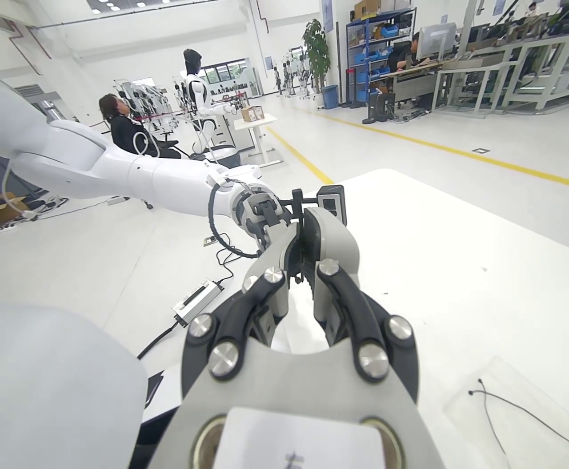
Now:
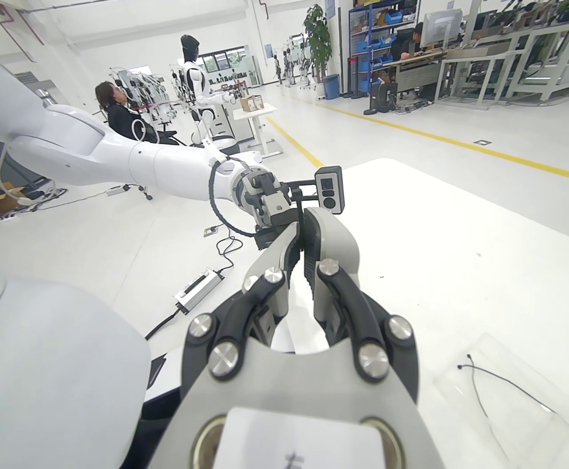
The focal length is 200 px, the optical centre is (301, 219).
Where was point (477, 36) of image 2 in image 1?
[471, 48]
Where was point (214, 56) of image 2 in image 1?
[216, 68]
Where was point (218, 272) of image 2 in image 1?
[217, 282]
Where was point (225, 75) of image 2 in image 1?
[226, 86]
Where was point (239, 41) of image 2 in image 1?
[240, 54]
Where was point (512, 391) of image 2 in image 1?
[526, 420]
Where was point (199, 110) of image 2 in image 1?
[200, 120]
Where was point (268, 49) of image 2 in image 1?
[268, 61]
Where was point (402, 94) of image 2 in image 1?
[399, 104]
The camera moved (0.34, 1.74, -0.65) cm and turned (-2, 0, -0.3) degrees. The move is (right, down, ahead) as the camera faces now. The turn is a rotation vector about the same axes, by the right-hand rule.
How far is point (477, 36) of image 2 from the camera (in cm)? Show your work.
Same point in image 1: (471, 48)
Lens distortion: small
With the camera's turn undone = (471, 48) rotated by (2, 0, 0.3) degrees = (477, 36)
Disparity in x = 477 − 477 = 0 px, too small to triangulate
Depth by eye ≈ 297.6 cm
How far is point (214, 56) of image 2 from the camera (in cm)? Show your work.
Same point in image 1: (216, 68)
Lens distortion: small
With the camera's turn undone = (216, 68) rotated by (2, 0, 0.3) degrees = (214, 56)
Disparity in x = 214 − 214 = 0 px, too small to triangulate
Depth by eye ≈ 497.1 cm
